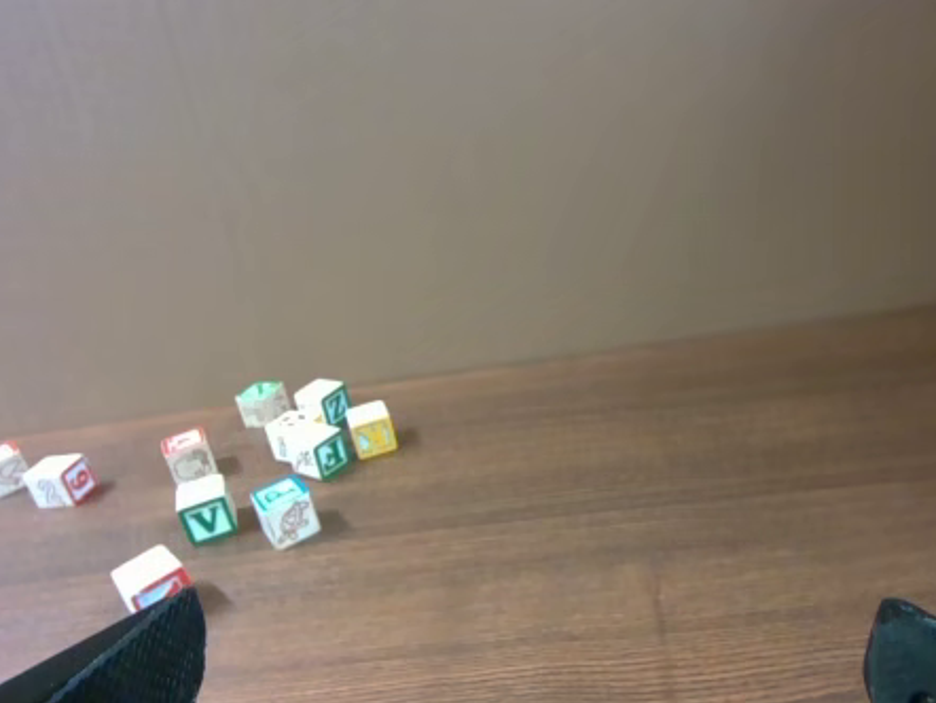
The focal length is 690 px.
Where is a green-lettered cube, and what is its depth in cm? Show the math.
Location: (206, 509)
Edge pixels: (195, 479), (215, 539)
Size in the image = sqrt((215 - 195)**2 + (539 - 479)**2) = 63 px
Physical size ~ 4.1 cm
Distance from the camera = focal length * physical size / size in the image = 690 * 4.1 / 63 = 44.9 cm
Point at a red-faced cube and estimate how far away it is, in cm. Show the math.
Location: (60, 479)
Edge pixels: (48, 459), (74, 505)
Size in the image = sqrt((74 - 48)**2 + (505 - 459)**2) = 53 px
Physical size ~ 4.0 cm
Distance from the camera = focal length * physical size / size in the image = 690 * 4.0 / 53 = 52.1 cm
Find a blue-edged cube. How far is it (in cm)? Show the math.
Location: (284, 507)
Edge pixels: (274, 484), (298, 540)
Size in the image = sqrt((298 - 274)**2 + (540 - 484)**2) = 61 px
Physical size ~ 3.8 cm
Distance from the camera = focal length * physical size / size in the image = 690 * 3.8 / 61 = 43.0 cm
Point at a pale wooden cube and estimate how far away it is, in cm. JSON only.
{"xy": [149, 579], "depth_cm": 36.5}
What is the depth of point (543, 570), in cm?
37.4
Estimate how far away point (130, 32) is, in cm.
49.8
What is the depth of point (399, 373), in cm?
62.7
